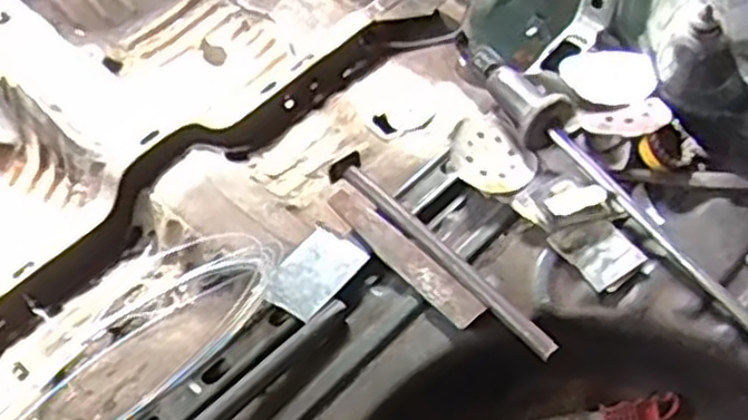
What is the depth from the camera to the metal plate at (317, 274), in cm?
99.7
